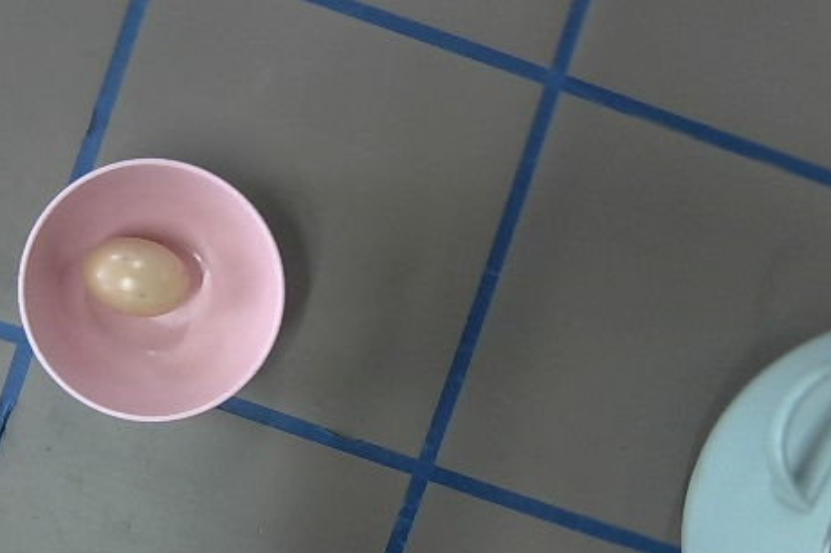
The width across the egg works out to 2.3 in.
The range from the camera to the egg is 18.4 in.
